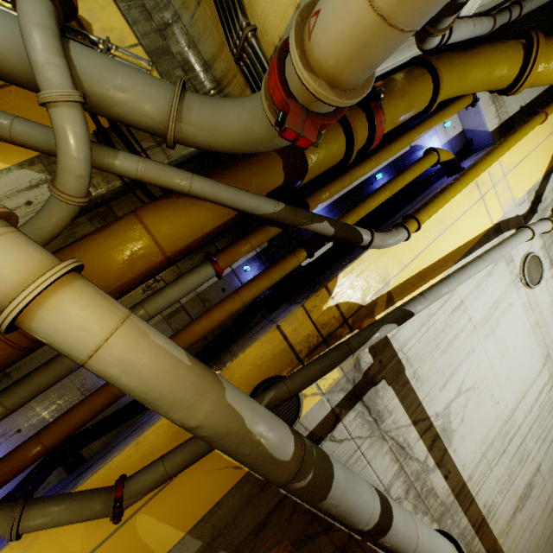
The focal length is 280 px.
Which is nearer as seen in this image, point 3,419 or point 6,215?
point 6,215

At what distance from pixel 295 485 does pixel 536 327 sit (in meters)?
6.97

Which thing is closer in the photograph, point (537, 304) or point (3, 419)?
point (3, 419)

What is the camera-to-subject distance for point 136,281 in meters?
3.00

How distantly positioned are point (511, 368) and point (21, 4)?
8.86 meters

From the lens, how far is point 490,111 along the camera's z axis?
5.68 meters

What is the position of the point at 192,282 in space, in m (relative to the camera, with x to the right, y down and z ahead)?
(-1.02, 0.07, 3.36)

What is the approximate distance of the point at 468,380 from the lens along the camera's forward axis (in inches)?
212

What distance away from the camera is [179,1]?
3.12 meters

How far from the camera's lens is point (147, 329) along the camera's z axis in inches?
84.6

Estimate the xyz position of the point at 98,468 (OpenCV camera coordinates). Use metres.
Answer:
(-1.89, 2.04, 2.94)

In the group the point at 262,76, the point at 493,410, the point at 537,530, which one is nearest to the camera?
the point at 262,76

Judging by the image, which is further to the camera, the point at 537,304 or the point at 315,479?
the point at 537,304

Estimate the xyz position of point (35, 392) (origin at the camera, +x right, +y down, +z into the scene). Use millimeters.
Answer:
(-2417, 1167, 2777)

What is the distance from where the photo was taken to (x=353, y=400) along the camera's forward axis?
427 cm

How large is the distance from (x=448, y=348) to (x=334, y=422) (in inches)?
106

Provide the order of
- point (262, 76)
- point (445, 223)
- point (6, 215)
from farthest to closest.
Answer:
point (445, 223) > point (262, 76) > point (6, 215)

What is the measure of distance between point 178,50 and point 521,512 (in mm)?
10598

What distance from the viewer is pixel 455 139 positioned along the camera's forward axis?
5.93 meters

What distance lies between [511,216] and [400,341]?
4.05 metres

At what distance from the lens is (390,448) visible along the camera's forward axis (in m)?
4.57

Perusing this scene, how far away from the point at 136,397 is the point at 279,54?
2.68 m

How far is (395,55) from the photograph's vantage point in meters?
4.26
